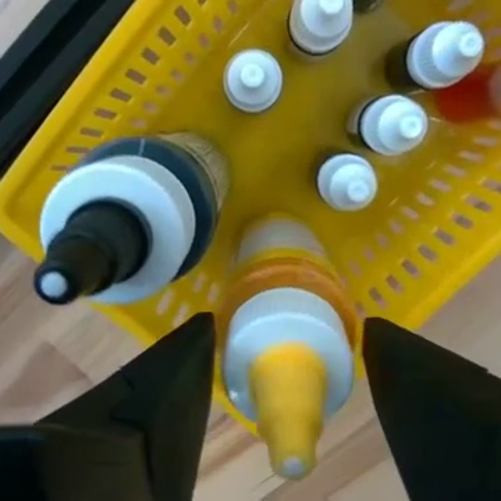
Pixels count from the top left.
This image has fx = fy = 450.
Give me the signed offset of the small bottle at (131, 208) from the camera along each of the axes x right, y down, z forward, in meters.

(-0.021, -0.008, 0.080)

